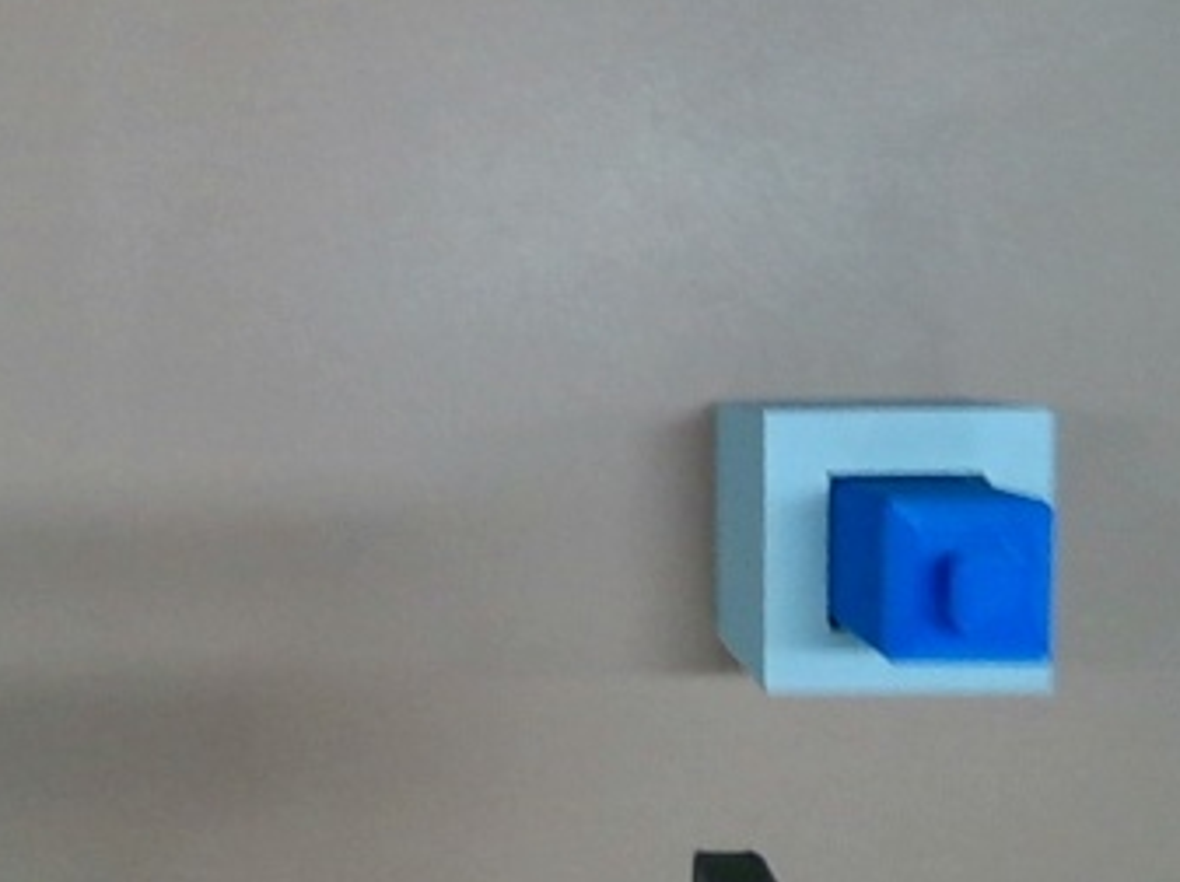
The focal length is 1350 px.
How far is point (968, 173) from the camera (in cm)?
49.8
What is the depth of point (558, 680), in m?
0.513
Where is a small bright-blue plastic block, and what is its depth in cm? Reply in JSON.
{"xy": [940, 558], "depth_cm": 37.6}
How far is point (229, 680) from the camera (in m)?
0.518
